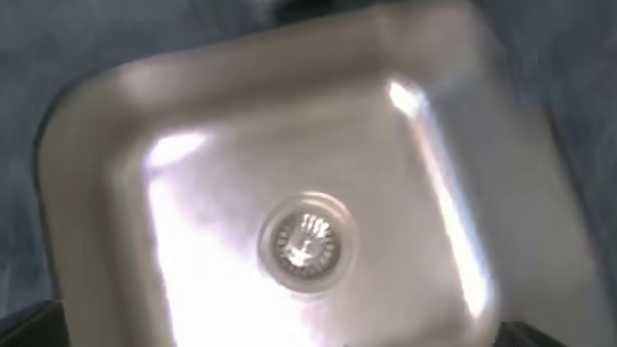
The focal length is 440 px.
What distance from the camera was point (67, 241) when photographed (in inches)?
13.34

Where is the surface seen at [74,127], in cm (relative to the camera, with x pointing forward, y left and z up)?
(36.2, 20.0, 3.9)

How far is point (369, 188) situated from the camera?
52.1cm

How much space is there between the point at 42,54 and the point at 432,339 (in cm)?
47.5

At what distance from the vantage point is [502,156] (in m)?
0.45

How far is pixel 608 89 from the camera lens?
0.42 m

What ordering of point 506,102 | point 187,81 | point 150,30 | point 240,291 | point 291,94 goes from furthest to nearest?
point 291,94, point 240,291, point 506,102, point 187,81, point 150,30

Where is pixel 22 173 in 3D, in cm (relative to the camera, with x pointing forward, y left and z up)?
(32.3, 22.1, 0.0)

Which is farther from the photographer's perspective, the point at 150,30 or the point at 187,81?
the point at 187,81

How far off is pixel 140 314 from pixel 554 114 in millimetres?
439

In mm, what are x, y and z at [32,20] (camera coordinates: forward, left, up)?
(347, 227, 126)

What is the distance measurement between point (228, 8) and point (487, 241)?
0.35 metres

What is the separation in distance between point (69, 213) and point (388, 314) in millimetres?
344

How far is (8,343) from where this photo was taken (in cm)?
7.5

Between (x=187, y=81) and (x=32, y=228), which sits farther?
(x=187, y=81)

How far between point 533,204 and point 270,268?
27.3 cm

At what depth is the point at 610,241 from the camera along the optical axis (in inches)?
15.45

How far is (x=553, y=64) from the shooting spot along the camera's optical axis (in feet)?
1.39

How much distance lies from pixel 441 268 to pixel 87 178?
15.29 inches

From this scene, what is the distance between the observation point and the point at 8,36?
34.1cm

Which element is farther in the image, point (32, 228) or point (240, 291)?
point (240, 291)

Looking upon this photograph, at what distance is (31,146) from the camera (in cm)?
32.8

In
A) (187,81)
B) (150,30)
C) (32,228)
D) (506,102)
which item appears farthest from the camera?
(506,102)
